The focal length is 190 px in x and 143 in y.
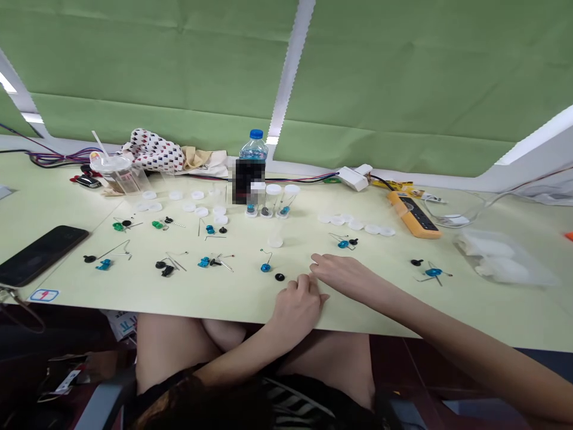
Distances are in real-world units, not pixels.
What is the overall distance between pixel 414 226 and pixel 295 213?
314 mm

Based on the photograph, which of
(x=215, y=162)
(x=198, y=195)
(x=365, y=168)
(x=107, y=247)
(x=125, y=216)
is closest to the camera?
(x=107, y=247)

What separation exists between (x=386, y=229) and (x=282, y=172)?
14.99 inches

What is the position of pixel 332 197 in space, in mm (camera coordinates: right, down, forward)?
(139, -73, 649)

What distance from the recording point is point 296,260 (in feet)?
1.415

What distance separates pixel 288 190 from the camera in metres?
0.443

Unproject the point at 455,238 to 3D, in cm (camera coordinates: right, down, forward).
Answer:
(44.0, 8.3, 61.8)

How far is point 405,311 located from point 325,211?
1.148ft

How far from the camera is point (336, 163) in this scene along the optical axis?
2.196 ft

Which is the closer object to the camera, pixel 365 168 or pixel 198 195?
pixel 198 195

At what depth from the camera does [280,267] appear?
1.340 ft

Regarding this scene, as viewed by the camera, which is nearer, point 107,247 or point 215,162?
point 107,247

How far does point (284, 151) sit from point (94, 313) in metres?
1.184

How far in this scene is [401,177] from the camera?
809 mm

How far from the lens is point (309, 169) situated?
67.9 centimetres

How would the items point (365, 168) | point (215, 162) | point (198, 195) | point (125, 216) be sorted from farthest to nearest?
point (365, 168) → point (215, 162) → point (198, 195) → point (125, 216)

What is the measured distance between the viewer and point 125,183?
0.441 metres

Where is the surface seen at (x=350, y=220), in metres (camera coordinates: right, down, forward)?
(0.169, 0.021, 0.575)

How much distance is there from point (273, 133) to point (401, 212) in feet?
1.593

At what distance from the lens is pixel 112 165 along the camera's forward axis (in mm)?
406

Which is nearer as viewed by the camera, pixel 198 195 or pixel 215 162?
pixel 198 195

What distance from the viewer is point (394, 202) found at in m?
0.678

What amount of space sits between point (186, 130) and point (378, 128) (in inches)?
21.34
